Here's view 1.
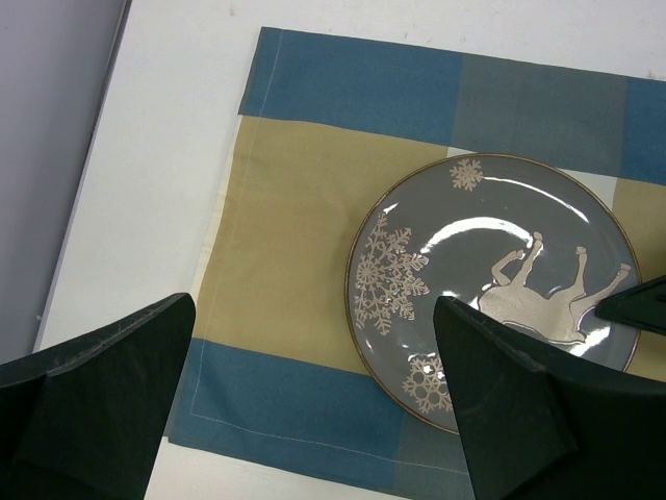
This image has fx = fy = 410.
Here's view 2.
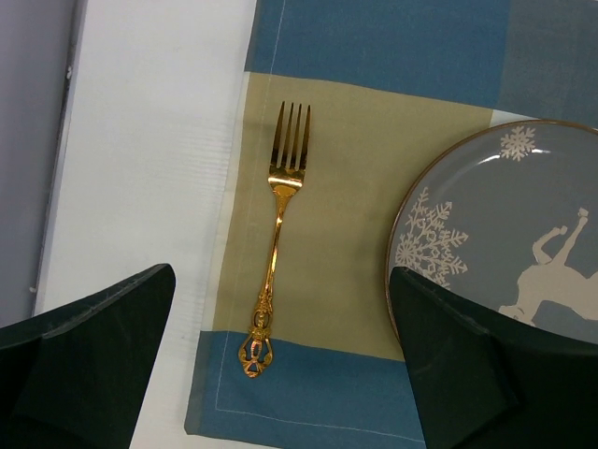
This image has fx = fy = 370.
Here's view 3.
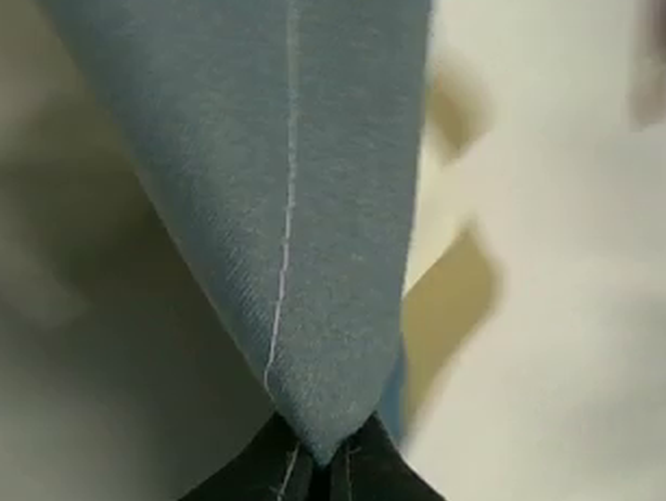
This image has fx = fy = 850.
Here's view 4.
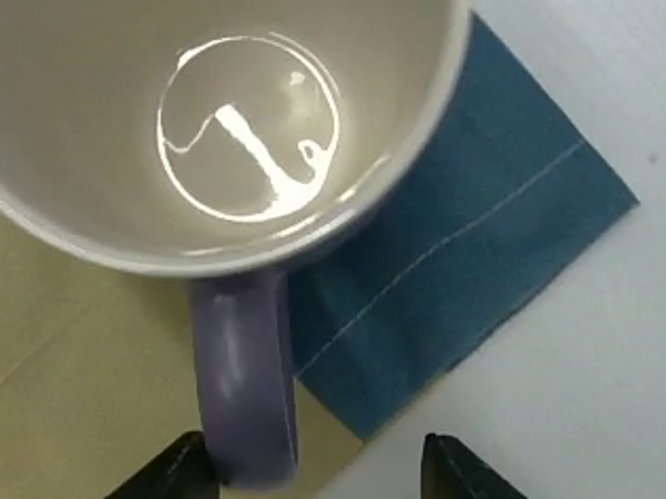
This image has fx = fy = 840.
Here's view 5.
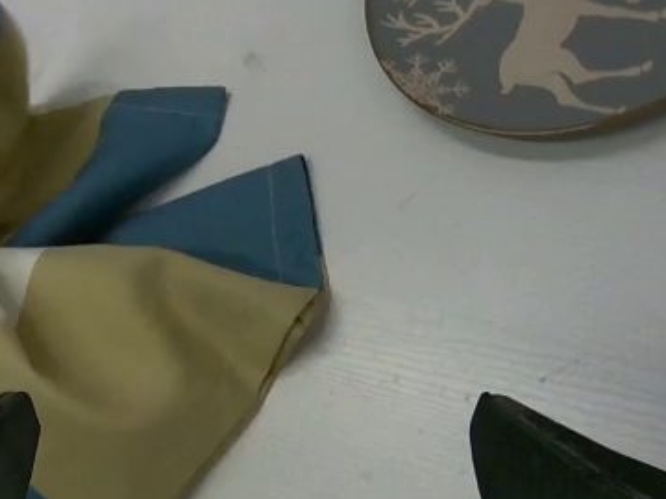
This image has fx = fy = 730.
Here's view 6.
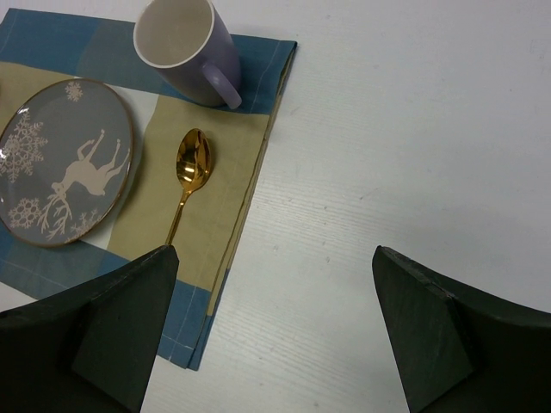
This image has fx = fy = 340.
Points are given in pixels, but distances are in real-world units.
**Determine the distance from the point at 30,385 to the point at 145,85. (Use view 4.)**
approx. 8.0 cm

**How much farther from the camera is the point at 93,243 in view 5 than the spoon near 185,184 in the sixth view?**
7.8 cm

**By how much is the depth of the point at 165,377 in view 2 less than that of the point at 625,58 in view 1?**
6.2 cm

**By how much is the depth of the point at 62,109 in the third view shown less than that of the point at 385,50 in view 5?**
20.9 cm

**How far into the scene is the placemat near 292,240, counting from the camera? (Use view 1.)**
approx. 33.4 cm

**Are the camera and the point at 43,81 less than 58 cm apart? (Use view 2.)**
yep

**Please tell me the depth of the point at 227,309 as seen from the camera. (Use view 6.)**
approx. 33.9 cm

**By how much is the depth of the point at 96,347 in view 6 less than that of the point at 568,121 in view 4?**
13.4 cm

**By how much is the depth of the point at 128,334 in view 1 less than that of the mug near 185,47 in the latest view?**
25.0 cm

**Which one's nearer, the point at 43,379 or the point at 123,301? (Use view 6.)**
the point at 43,379

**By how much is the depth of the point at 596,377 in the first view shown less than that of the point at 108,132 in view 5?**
41.3 cm

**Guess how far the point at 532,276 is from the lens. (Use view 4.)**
approx. 21.3 cm

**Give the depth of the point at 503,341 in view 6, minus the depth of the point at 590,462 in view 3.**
-37.0 cm

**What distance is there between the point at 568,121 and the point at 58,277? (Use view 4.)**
approx. 13.6 cm

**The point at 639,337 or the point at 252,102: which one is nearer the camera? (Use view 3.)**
the point at 252,102

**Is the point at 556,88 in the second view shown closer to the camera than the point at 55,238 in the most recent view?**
yep

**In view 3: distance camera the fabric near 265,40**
approx. 17.5 cm

